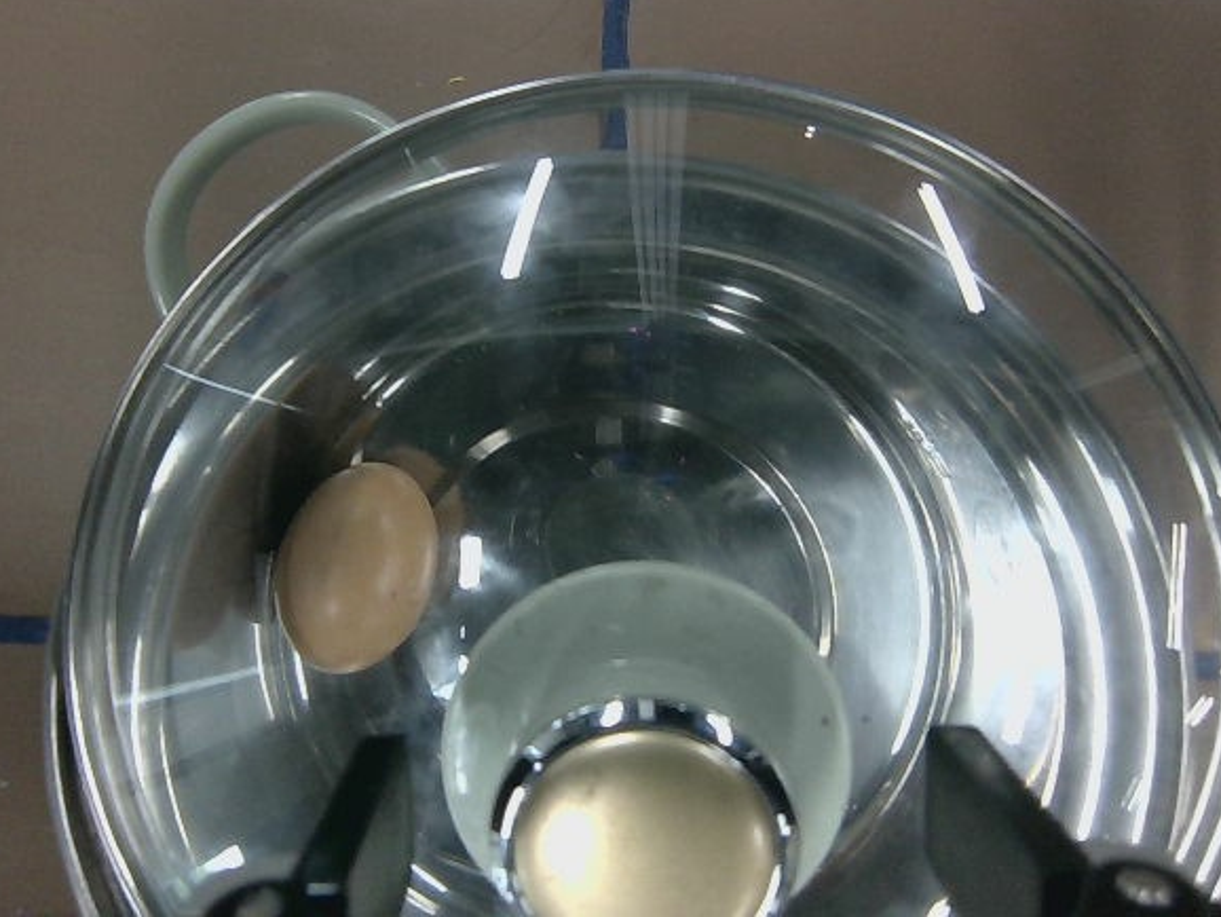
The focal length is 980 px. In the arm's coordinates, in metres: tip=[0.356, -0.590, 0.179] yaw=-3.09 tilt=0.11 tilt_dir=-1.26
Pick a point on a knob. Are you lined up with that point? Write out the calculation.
Knob: pixel (639, 833)
Where the gripper would land: (663, 770)
Error right in the picture ≈ -0.004 m
Error up in the picture ≈ -0.007 m
Picture right, in the arm's axes = (cos(yaw), sin(yaw)) = (cos(-3.09), sin(-3.09)) = (-0.999, -0.052)
Picture up, in the arm's axes = (-sin(yaw), cos(yaw)) = (0.052, -0.999)
Move = error right × picture right + error up × picture up = -0.004 × (-0.999, -0.052) + (-0.007) × (0.052, -0.999) = (0.004, 0.007) m
New position = tip + move = (0.356, -0.590) + (0.004, 0.007) = (0.360, -0.583) m
Distance to move = √(0.004² + 0.007²) = 0.008 m
Lined up (within 0.02 m)? 0.008 < 0.02, so yes
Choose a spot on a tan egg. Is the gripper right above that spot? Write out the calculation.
Tan egg: pixel (358, 569)
Where the gripper would land: (663, 770)
Error right in the picture ≈ -0.076 m
Error up in the picture ≈ 0.020 m
Picture right, in the arm's axes = (cos(yaw), sin(yaw)) = (cos(-3.09), sin(-3.09)) = (-0.999, -0.052)
Picture up, in the arm's axes = (-sin(yaw), cos(yaw)) = (0.052, -0.999)
Move = error right × picture right + error up × picture up = -0.076 × (-0.999, -0.052) + 0.020 × (0.052, -0.999) = (0.077, -0.016) m
New position = tip + move = (0.356, -0.590) + (0.077, -0.016) = (0.433, -0.606) m
Distance to move = √(0.077² + (-0.016)²) = 0.079 m
Lined up (within 0.02 m)? 0.079 ≥ 0.02, so no
